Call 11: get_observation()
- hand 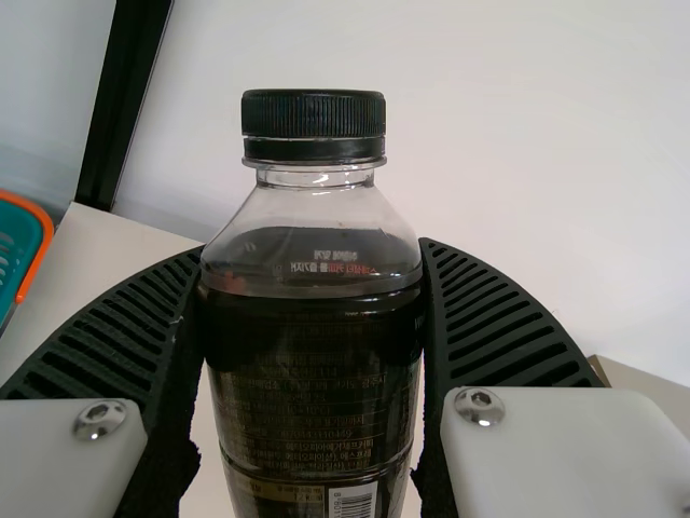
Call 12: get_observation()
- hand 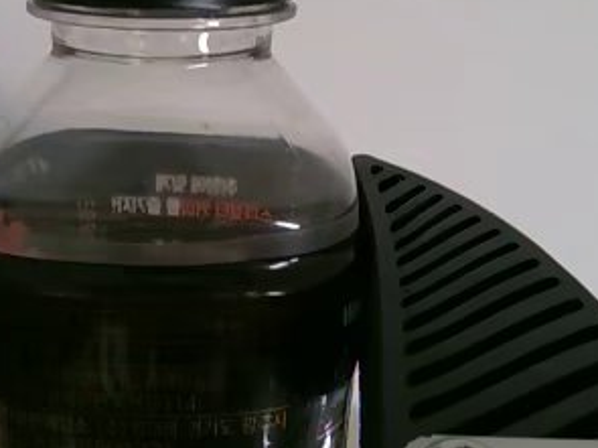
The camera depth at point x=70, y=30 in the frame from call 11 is 41.2 cm.
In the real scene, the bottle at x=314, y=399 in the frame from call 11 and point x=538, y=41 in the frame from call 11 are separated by 46.0 cm, point to point.
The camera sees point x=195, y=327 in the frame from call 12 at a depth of 9.6 cm.
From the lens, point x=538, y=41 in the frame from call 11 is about 42.6 cm away.
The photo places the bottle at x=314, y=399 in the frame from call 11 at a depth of 9.9 cm.
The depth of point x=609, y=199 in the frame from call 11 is 56.6 cm.
